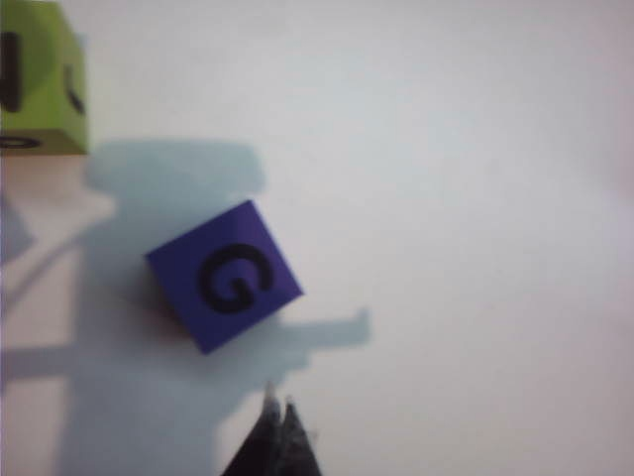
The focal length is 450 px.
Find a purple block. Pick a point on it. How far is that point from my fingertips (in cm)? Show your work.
Where the fingertips would meet: at (280, 412), depth: about 9.6 cm
Purple block: at (223, 273), depth: about 19.5 cm
Forward = object depth - fingertip depth = 19.5 - 9.6 = 9.9 cm
Right of the fingertips: about -3.4 cm
Down from the fingertips: about -2.1 cm
Distance = sqrt(forward^2 + right^2 + down^2) = sqrt(9.9^2 + (-3.4)^2 + (-2.1)^2) = 10.7 cm
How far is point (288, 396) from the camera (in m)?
0.253
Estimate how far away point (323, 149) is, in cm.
26.1
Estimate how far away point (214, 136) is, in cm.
24.4
